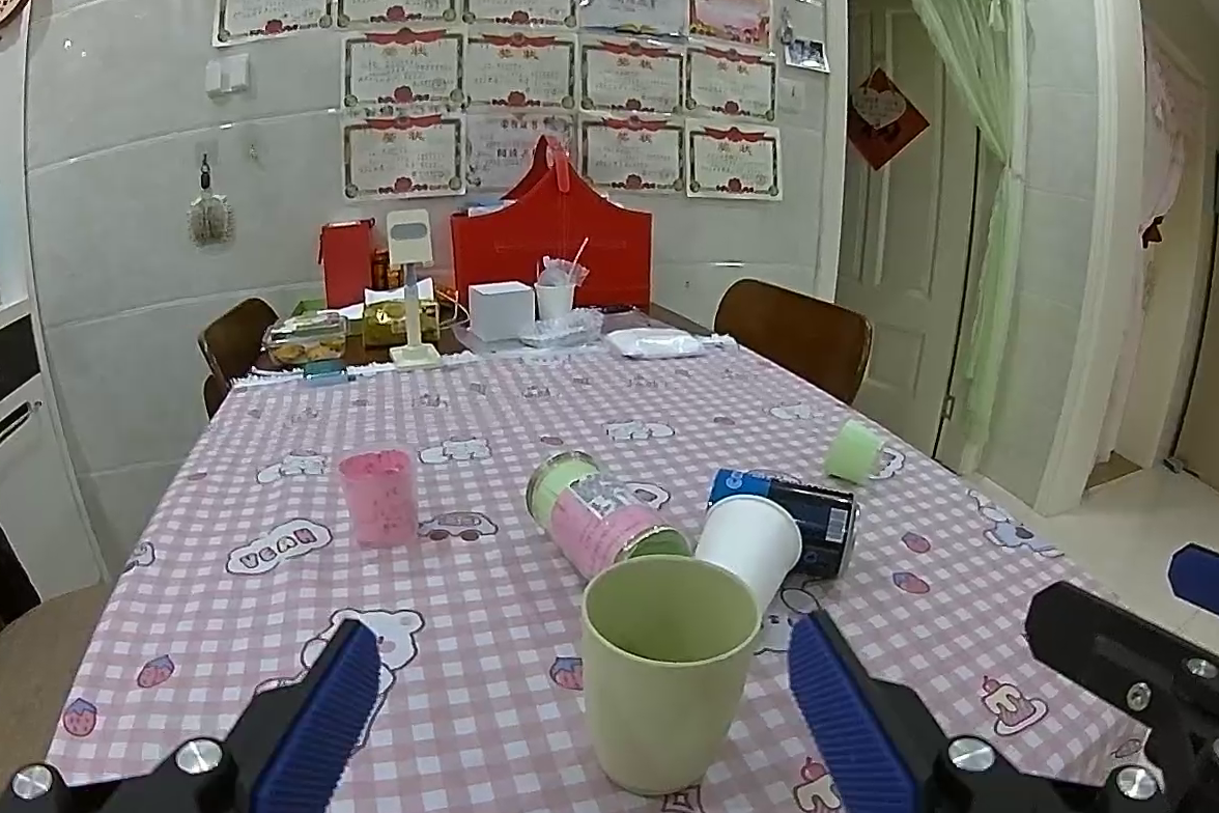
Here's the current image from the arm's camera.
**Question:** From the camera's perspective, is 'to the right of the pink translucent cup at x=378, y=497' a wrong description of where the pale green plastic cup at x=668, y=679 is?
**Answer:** no

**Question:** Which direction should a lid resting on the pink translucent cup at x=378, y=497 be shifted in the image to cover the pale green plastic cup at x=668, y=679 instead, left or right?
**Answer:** right

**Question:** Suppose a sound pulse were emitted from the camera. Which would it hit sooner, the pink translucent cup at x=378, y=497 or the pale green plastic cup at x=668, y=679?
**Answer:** the pale green plastic cup

